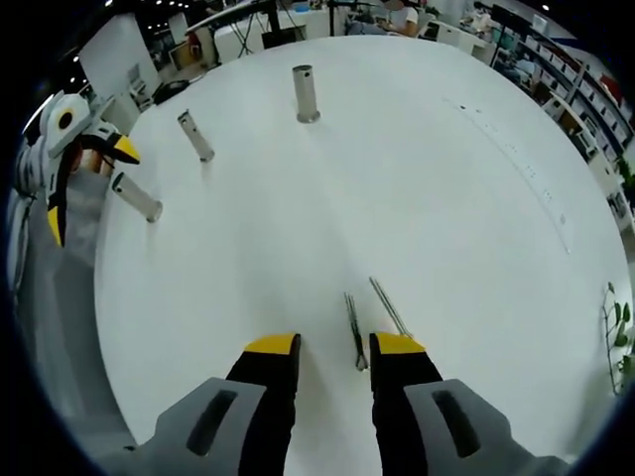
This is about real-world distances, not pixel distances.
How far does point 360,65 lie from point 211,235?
0.37 m

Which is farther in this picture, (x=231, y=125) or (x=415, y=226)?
(x=231, y=125)

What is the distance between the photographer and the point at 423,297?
131 mm

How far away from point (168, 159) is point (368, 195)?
260 millimetres

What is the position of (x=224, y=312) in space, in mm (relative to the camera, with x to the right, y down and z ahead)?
(-74, 51, 132)

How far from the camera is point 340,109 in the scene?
0.21 metres

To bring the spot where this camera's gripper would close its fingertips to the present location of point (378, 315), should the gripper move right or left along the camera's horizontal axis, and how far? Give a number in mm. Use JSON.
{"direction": "right", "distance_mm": 29}

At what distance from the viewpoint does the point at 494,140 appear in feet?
0.65

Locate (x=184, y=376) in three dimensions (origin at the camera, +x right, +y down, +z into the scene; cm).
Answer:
(-11.3, 10.6, 11.1)

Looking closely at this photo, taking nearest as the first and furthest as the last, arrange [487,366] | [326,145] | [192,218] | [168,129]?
[487,366]
[192,218]
[326,145]
[168,129]

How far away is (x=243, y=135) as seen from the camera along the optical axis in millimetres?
204

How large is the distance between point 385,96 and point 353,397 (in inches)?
12.77

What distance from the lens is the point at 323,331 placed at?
12.6 cm

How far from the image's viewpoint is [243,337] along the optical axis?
0.12 metres

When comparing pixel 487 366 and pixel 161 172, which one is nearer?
pixel 487 366

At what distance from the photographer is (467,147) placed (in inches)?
7.41

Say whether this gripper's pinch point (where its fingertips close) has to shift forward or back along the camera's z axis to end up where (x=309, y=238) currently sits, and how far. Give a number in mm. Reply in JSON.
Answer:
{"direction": "forward", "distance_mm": 26}

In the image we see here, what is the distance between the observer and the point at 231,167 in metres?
0.18

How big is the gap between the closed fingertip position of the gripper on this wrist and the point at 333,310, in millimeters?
18

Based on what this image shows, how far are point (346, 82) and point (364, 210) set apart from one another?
0.751 ft

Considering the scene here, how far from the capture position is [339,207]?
16.0 centimetres

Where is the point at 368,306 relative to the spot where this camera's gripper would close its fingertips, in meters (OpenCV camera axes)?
(0.023, -0.019, 0.005)

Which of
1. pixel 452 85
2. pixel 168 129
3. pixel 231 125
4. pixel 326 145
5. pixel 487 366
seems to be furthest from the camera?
pixel 452 85

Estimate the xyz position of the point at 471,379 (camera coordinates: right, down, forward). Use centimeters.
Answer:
(10.7, 10.2, 10.3)

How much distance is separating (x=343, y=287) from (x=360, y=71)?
34.3cm

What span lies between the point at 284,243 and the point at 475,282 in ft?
0.49
